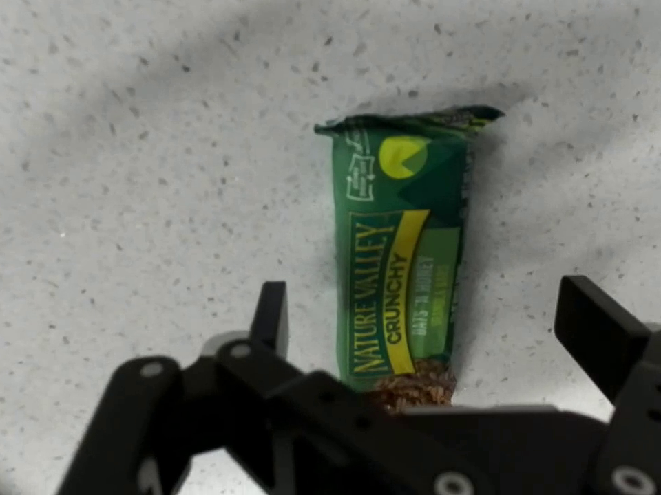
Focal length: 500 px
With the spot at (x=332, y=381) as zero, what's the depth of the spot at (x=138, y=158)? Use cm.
About 6.2 cm further away.
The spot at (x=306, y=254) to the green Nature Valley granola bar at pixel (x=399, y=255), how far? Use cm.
Around 3.7 cm.
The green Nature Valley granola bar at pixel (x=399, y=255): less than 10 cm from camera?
no
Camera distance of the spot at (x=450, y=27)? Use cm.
That's 15.0 cm.
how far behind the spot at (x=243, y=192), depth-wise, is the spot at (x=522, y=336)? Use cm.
About 4.8 cm.
